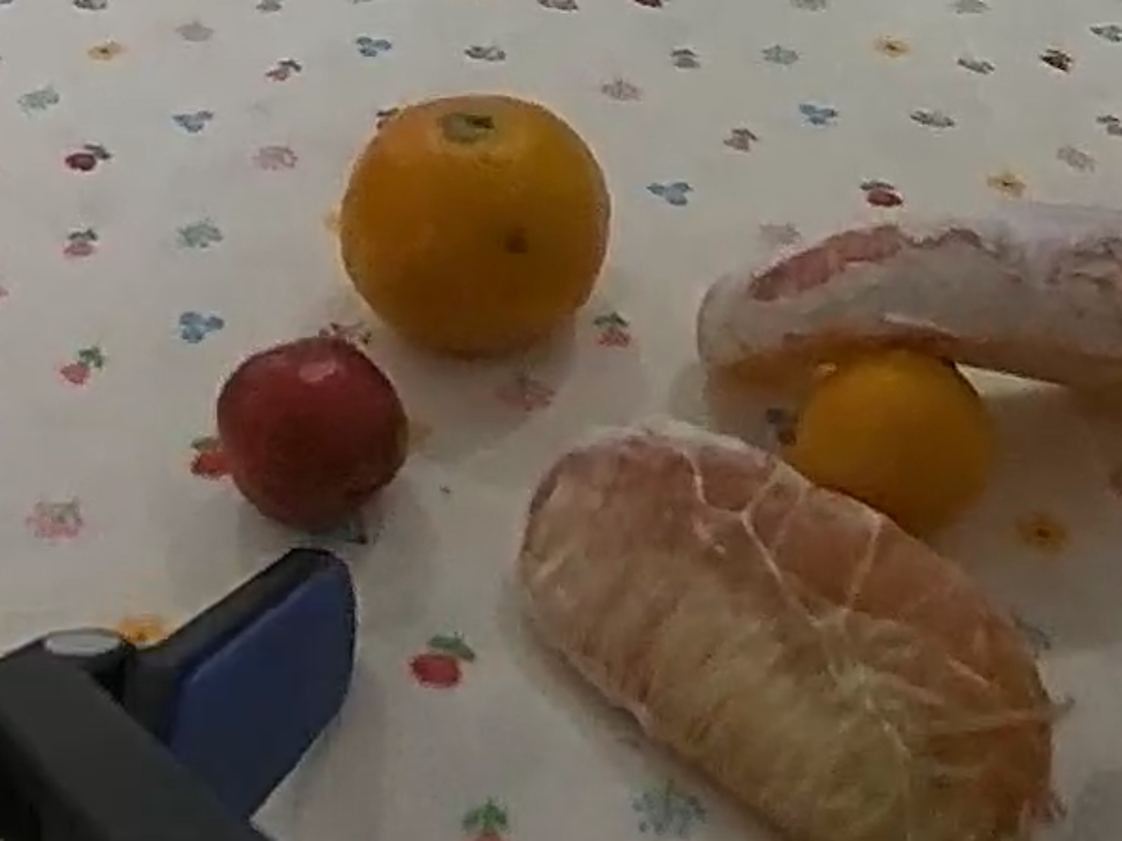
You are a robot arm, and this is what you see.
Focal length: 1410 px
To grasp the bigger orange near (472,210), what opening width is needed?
Around 0.038 m.

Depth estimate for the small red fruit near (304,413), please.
Around 0.163 m.

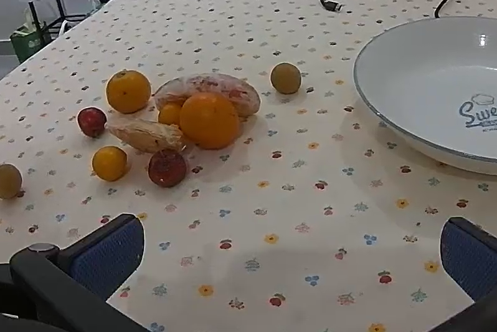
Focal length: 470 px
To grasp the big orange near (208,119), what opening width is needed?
Around 0.042 m.

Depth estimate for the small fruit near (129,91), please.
Around 0.379 m.

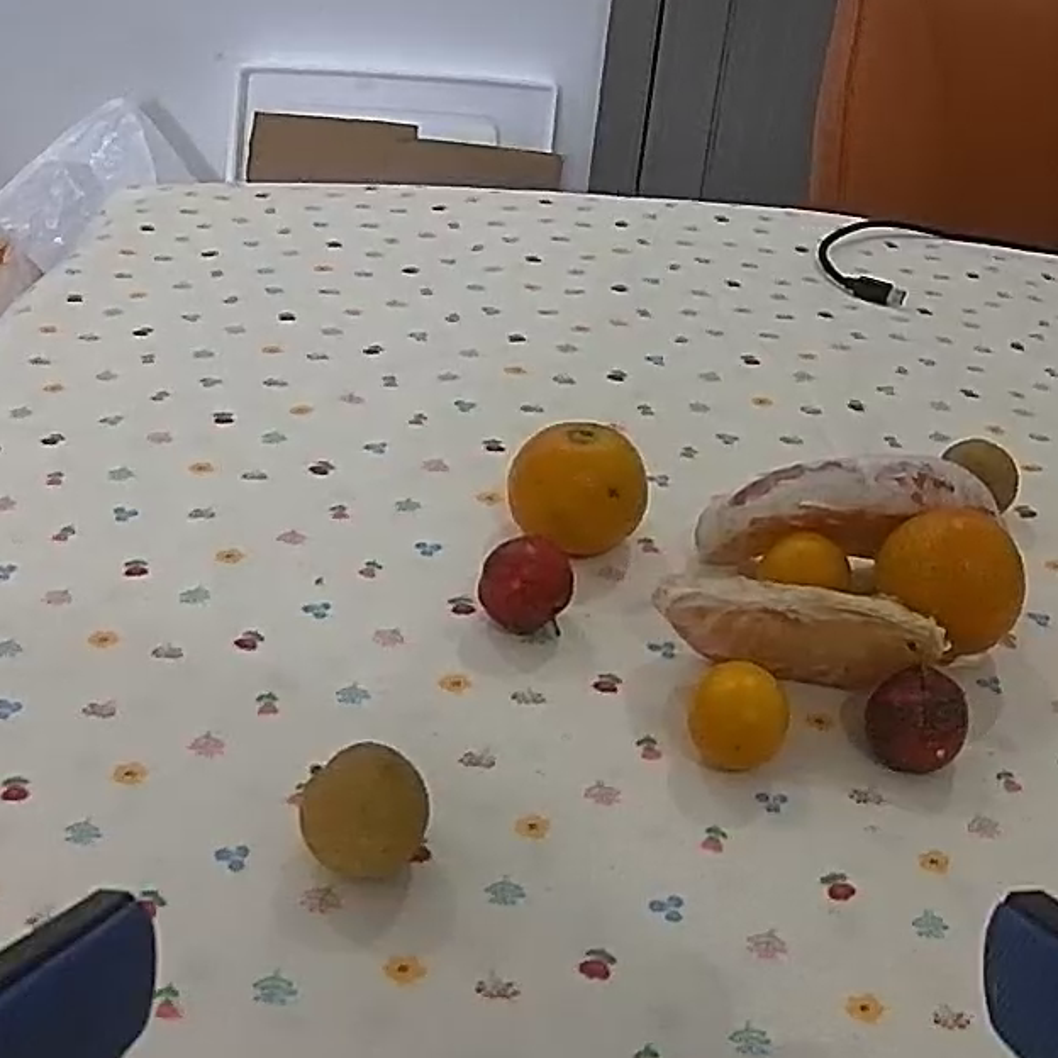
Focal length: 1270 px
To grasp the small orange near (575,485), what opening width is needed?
Around 0.038 m.

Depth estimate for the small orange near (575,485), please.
Around 0.339 m.

